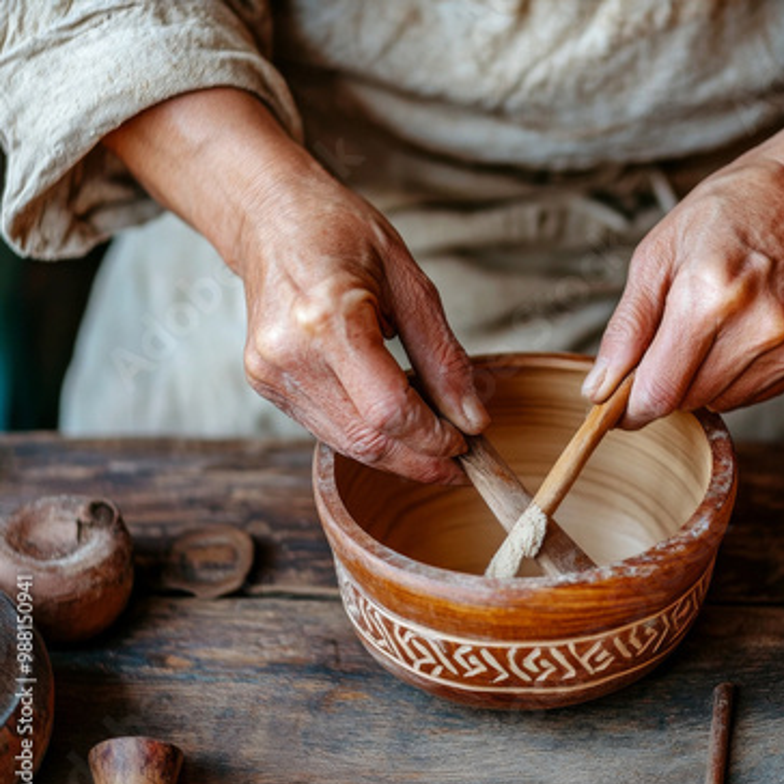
the wooden dowel on table depth from viewpoint - 72.8 centimeters
true distance the wooden dowel on table at (718, 748) to the wooden stick at (558, 483) - 12.9 centimeters
the ceramic bowl at (543, 614) width (real) - 16.4 centimeters
the wooden stick at (558, 483) physical width - 1.1 centimeters
